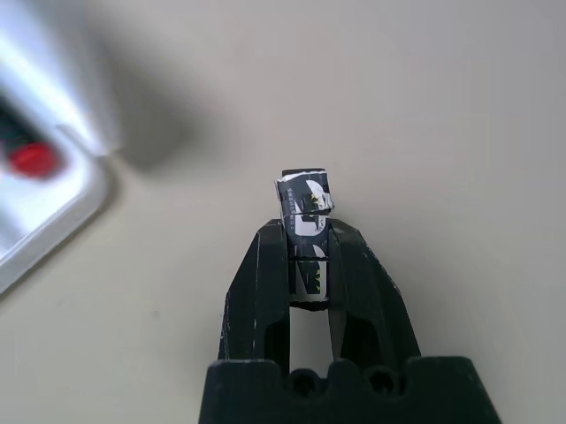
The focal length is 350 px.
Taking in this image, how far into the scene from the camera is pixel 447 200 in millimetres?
165

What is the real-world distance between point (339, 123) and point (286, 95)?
0.098 ft

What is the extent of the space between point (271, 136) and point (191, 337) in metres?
0.097

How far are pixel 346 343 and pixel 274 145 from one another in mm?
106

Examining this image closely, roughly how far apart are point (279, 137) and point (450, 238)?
0.093 meters

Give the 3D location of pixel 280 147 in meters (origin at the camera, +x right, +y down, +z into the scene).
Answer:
(0.001, -0.031, 0.167)

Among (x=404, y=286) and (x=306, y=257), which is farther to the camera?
(x=404, y=286)

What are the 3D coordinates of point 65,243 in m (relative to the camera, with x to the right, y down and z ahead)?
(-0.091, 0.014, 0.149)

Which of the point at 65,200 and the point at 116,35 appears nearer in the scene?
the point at 65,200

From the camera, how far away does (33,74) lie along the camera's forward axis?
0.480 ft

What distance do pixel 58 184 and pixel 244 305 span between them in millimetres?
113

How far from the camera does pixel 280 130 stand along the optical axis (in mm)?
170

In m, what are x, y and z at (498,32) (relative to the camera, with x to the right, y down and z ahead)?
(0.123, -0.100, 0.192)

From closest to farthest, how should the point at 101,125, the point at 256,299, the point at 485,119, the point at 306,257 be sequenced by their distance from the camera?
the point at 256,299
the point at 306,257
the point at 101,125
the point at 485,119

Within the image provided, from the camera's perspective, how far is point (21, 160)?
0.472ft

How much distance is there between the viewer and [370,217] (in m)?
0.161

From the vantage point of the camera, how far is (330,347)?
146 mm

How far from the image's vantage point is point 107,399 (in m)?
0.134

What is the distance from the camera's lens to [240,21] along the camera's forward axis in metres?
0.185

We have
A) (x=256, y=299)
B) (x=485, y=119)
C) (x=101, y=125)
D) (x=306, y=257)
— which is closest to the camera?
(x=256, y=299)

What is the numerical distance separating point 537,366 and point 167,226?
17.1 centimetres

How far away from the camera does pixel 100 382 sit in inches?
5.33

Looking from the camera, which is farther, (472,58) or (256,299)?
(472,58)
